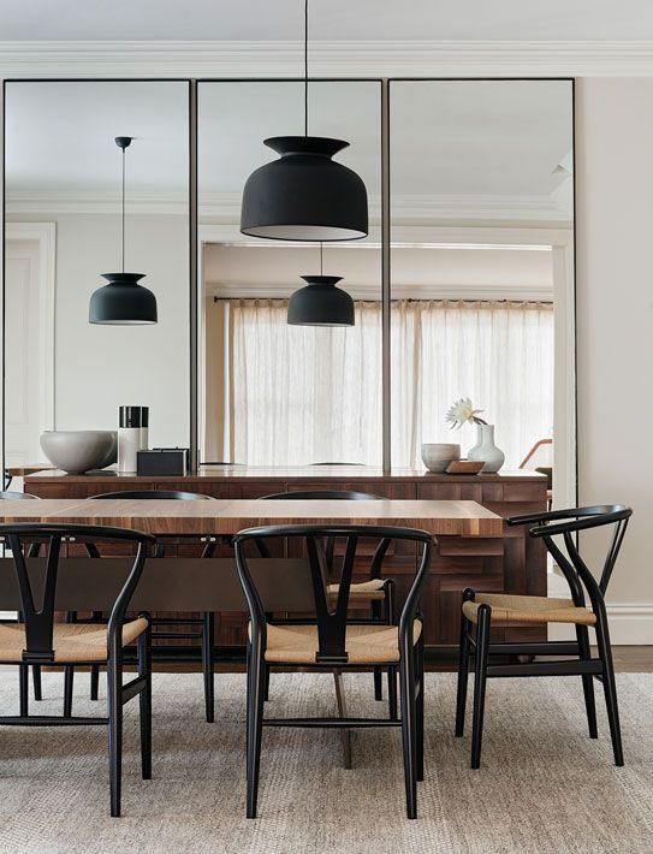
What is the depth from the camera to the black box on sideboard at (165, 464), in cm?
445.3
